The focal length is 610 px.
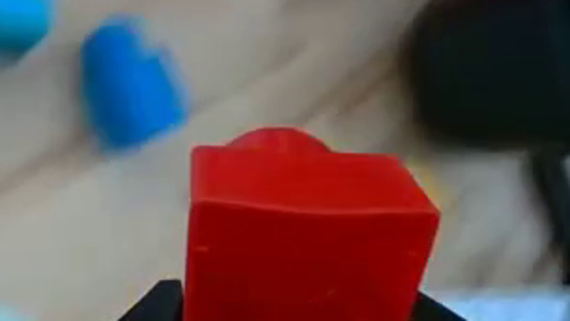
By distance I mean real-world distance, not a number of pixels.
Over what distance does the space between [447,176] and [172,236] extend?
0.306 meters

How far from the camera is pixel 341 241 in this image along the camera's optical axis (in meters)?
0.078

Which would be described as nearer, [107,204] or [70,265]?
[70,265]

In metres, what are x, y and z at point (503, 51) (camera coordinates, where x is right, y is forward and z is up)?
(0.151, 0.446, 0.076)

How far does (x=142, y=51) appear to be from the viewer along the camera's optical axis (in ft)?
0.947

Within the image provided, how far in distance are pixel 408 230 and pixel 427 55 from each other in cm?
44.1

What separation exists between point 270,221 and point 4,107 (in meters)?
0.228

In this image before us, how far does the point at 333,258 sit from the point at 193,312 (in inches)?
0.78

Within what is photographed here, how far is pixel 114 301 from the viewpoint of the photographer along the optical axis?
28.6cm

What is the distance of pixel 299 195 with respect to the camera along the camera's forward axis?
0.262 ft

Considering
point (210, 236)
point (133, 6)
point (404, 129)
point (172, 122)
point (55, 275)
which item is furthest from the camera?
point (404, 129)

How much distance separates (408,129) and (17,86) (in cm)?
32.8

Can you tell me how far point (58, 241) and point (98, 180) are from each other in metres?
0.037

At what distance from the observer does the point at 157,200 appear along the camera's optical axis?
0.316 meters

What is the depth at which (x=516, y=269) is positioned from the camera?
0.615m

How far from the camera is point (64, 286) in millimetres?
268

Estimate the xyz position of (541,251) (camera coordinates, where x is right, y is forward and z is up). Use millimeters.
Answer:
(268, 664, -97)

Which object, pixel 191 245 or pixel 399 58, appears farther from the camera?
pixel 399 58

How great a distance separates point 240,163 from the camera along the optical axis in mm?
87

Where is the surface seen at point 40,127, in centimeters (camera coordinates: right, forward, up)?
(-11.5, 27.5, 1.5)

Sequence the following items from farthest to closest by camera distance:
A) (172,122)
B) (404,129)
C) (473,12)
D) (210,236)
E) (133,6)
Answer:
(404,129), (473,12), (133,6), (172,122), (210,236)

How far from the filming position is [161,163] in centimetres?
32.3

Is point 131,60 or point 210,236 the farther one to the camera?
point 131,60
